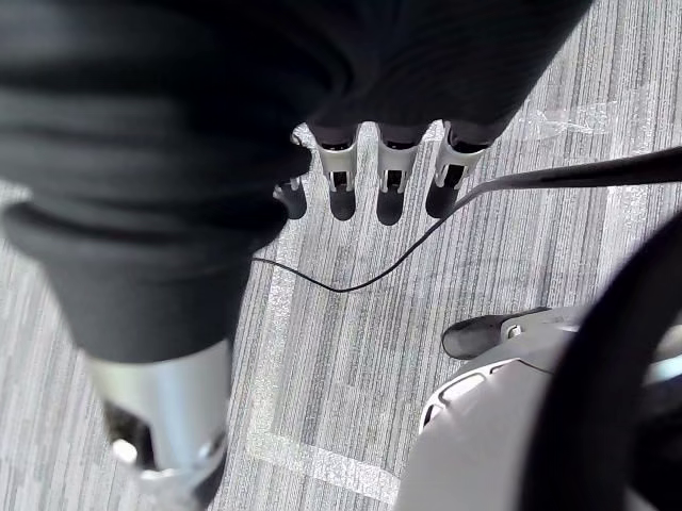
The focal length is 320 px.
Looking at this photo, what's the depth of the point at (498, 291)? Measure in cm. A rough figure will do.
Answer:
53
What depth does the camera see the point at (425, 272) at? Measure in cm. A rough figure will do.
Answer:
57
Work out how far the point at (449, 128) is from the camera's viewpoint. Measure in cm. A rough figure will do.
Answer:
11
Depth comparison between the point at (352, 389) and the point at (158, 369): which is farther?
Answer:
point at (352, 389)
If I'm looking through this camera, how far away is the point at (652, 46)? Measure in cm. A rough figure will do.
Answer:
50
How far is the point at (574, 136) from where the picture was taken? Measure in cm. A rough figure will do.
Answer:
53
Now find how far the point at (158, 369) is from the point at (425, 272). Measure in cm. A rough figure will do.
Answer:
55
